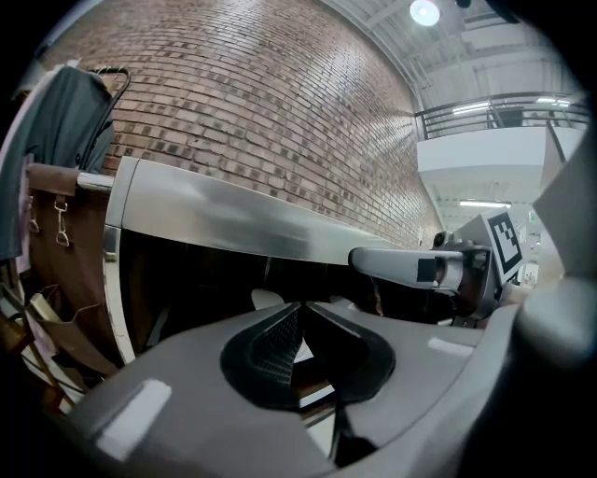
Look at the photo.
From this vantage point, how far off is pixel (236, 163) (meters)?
0.595 m.
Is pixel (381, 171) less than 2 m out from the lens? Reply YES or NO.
YES.
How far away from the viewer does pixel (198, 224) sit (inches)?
5.5 in.
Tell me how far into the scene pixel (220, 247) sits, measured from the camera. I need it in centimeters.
15.4 cm.
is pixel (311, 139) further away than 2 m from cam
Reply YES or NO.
NO.
